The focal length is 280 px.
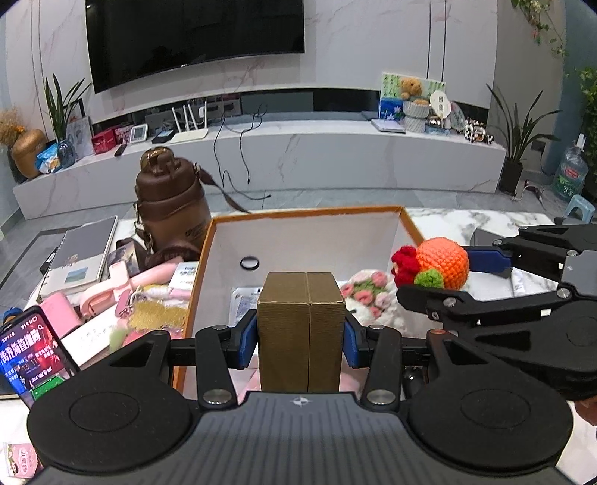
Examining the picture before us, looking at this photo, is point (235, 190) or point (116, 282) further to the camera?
point (235, 190)

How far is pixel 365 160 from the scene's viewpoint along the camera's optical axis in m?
1.292

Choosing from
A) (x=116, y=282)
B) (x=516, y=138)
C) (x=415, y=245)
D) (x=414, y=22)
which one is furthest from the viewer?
(x=516, y=138)

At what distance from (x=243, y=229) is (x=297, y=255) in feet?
0.234

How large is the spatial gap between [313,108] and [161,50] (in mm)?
884

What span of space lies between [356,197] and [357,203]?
53 millimetres

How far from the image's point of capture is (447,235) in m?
0.438

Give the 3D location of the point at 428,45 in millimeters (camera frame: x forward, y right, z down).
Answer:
(1088, 696, -1106)

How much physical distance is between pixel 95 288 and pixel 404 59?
160.3 centimetres

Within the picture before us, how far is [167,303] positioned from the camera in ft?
0.935

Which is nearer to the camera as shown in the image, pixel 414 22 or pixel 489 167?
pixel 414 22

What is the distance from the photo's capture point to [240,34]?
998 mm

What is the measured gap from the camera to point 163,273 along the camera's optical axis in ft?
1.140

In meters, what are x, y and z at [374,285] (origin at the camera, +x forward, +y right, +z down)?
(0.260, 0.071, 0.035)

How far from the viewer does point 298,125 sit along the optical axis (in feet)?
4.273

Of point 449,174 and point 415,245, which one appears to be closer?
point 415,245

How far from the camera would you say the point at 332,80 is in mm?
1259

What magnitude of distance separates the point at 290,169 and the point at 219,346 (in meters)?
1.297

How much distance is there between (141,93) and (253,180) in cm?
87.5

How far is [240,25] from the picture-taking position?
96.8cm

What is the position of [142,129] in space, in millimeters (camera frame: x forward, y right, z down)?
(1330, -917, -701)

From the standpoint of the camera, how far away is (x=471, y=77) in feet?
3.854

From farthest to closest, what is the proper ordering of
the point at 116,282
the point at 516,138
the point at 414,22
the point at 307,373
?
1. the point at 516,138
2. the point at 414,22
3. the point at 116,282
4. the point at 307,373
